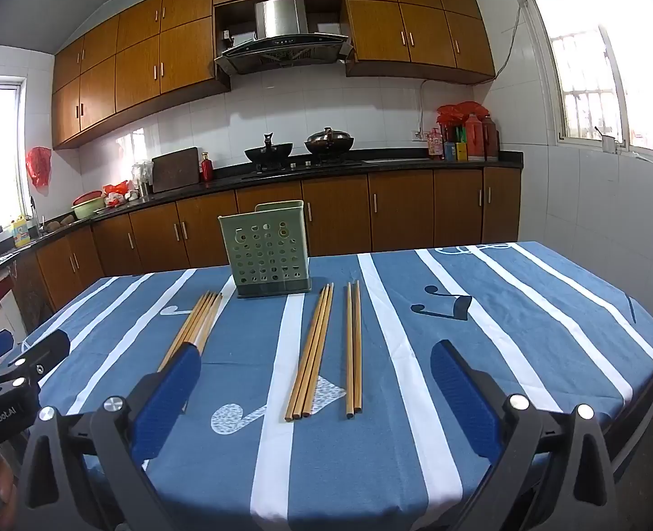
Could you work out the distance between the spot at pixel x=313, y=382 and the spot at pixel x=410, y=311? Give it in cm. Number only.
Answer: 18.1
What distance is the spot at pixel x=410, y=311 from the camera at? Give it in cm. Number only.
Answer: 37.9
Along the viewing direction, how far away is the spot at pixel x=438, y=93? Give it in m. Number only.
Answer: 1.842
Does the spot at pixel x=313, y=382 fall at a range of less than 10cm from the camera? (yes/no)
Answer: No.
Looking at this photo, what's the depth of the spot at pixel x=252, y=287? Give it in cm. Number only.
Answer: 45.5
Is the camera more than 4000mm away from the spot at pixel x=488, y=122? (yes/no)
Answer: No.
